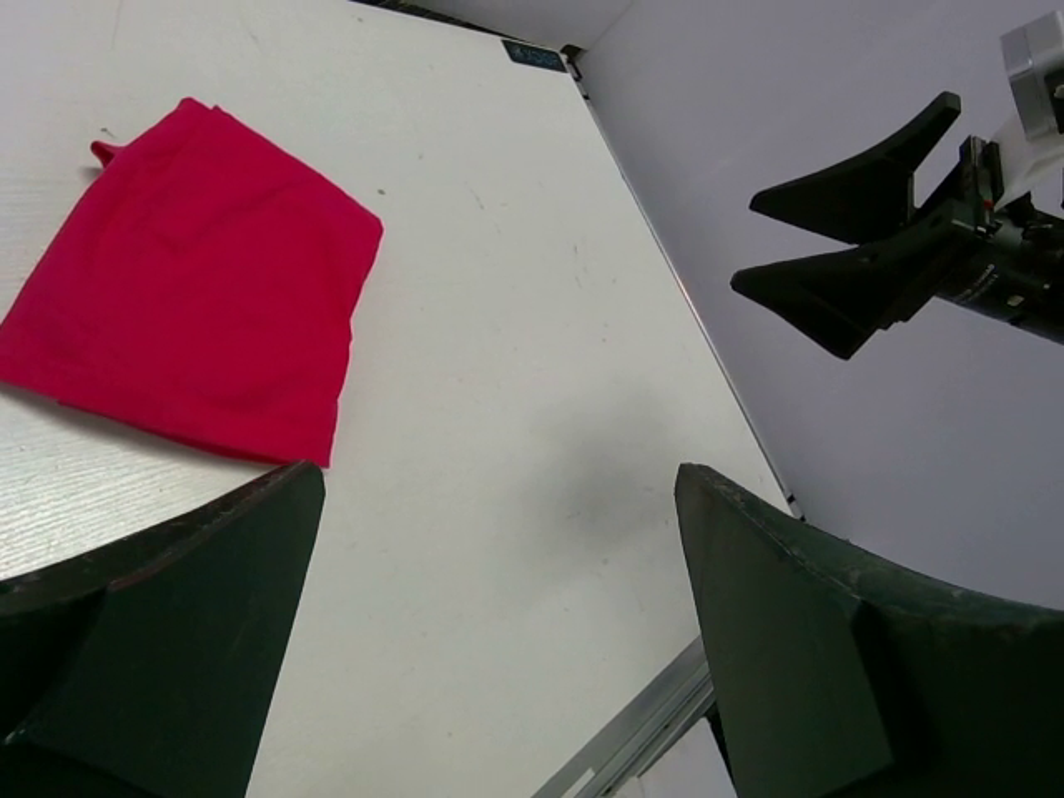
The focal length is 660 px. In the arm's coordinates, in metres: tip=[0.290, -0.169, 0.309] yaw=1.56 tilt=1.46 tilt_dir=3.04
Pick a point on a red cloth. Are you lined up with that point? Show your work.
Red cloth: pixel (183, 311)
Where the gripper would land if it went straight down: (178, 655)
Offset right in the image ≈ -0.054 m
Offset up in the image ≈ 0.183 m
Image right, in the arm's axes = (cos(yaw), sin(yaw)) = (cos(1.56), sin(1.56)) = (0.011, 1.000)
Image up, in the arm's axes = (-sin(yaw), cos(yaw)) = (-1.000, 0.011)
Move = offset right × image right + offset up × image up = -0.054 × (0.011, 1.000) + 0.183 × (-1.000, 0.011) = (-0.184, -0.052) m
New position = tip + move = (0.290, -0.169) + (-0.184, -0.052) = (0.106, -0.221) m
Length of the move = √((-0.184)² + (-0.052)²) = 0.191 m
Lined up (within 0.02 m)? 0.191 ≥ 0.02, so no
